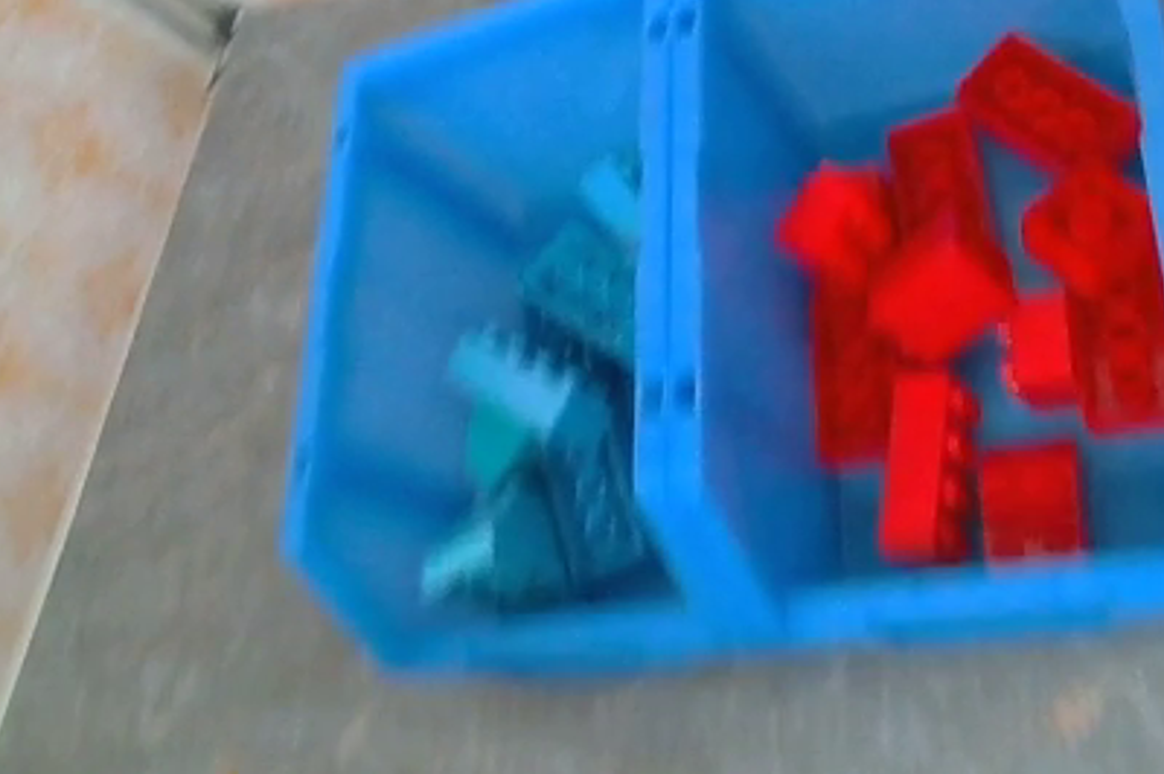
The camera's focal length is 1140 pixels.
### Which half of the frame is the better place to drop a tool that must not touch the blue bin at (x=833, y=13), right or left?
left

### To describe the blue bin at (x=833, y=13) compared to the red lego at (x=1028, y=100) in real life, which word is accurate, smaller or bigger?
bigger

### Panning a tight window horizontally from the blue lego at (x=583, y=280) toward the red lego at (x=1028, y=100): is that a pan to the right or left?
right

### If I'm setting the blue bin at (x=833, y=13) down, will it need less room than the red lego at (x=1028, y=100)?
no

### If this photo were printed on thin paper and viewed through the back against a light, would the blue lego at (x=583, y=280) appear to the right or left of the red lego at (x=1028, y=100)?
right

